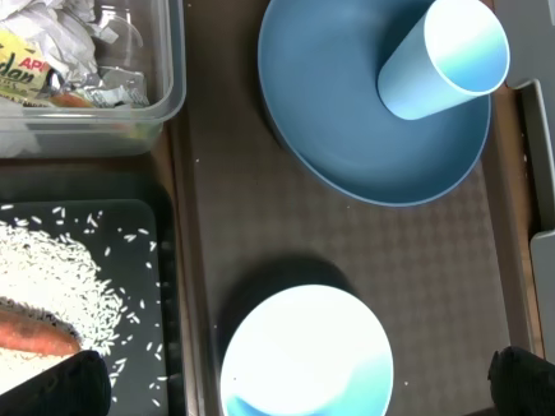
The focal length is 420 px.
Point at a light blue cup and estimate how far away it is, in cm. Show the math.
Pixel: (467, 37)
Edge pixels: (407, 34), (484, 94)
Size in the image = √((484 - 407)² + (94 - 34)²) = 98 px
True size ≈ 7.1 cm
Depth = focal length · true size / size in the image = 420 · 7.1 / 98 = 30.4 cm
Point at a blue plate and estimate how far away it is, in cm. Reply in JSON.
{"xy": [393, 161], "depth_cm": 35.9}
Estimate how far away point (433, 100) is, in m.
0.32
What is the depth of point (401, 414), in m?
0.34
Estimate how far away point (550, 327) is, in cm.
39.2
